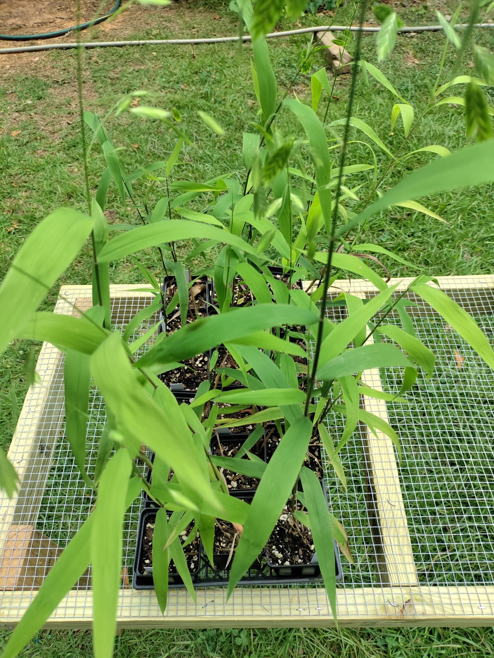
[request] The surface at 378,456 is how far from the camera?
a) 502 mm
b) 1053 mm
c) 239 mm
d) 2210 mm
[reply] b) 1053 mm
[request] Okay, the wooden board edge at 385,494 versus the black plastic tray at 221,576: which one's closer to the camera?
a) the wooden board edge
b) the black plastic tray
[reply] b) the black plastic tray
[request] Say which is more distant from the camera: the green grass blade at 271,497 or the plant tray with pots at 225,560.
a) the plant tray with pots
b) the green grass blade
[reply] a) the plant tray with pots
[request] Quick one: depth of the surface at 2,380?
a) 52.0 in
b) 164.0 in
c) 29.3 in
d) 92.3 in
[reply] a) 52.0 in
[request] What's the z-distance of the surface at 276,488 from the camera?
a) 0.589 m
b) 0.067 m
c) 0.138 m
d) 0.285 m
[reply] a) 0.589 m
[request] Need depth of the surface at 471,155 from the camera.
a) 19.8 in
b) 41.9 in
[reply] a) 19.8 in
